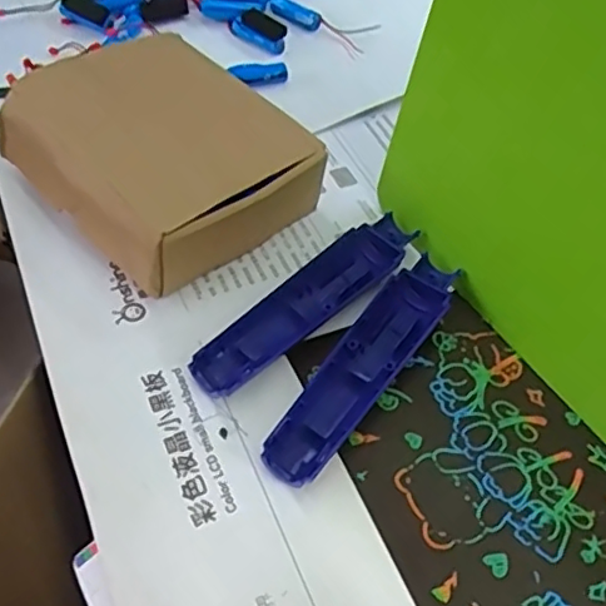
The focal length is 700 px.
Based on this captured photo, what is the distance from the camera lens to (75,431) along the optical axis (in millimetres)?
376

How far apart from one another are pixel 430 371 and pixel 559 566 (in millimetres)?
121

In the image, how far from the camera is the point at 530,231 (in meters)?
0.401

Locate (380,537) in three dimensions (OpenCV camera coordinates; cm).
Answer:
(3.8, 11.5, 34.6)

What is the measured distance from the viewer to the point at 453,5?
37.0cm

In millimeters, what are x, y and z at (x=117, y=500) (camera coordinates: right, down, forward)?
(-93, 98, 352)

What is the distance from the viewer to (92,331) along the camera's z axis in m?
0.413

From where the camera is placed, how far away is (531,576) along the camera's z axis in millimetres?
339

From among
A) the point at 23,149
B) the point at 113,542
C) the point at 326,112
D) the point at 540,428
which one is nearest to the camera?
the point at 113,542

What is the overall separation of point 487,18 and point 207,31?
11.59 inches

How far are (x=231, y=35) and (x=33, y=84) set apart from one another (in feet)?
0.713

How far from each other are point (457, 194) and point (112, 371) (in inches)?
8.79

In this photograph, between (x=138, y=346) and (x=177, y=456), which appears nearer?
(x=177, y=456)

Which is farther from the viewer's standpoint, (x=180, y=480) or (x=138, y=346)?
(x=138, y=346)

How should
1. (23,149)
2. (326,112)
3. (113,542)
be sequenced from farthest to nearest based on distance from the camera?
(326,112) → (23,149) → (113,542)

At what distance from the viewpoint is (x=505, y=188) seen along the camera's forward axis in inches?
15.68

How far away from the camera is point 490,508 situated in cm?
35.9

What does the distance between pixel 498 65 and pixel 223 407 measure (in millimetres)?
235

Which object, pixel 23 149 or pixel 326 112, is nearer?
pixel 23 149

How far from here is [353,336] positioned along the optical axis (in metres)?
0.399

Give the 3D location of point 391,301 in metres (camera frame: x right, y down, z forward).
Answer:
(0.053, -0.001, 0.421)

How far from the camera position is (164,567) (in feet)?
1.093

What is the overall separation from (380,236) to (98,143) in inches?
7.08
